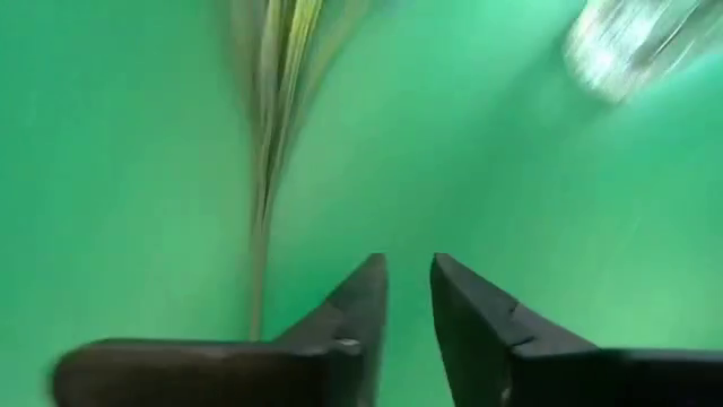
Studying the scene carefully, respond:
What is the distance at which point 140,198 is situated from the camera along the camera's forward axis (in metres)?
0.146

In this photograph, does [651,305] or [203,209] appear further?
[651,305]

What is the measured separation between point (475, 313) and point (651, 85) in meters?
0.236

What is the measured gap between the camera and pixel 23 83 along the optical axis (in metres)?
0.142

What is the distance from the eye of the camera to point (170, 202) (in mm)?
148

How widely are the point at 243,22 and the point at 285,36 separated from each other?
0.79 inches

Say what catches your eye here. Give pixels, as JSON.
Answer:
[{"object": "glass vase", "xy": [627, 46]}]

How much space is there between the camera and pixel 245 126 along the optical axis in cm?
15.8

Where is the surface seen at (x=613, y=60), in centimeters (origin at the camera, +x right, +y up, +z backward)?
(14.6, 8.6, -21.2)

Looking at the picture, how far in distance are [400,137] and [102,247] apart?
13.3 centimetres

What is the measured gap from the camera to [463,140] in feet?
0.612

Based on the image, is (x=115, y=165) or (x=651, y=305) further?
(x=651, y=305)

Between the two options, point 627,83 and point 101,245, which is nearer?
point 101,245

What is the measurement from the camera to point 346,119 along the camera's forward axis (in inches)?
6.68

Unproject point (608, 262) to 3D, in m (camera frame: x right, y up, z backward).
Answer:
(0.134, -0.031, -0.200)

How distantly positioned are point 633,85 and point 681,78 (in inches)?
1.63

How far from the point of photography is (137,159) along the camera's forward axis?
14.7 cm

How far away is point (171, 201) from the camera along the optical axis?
14.9cm
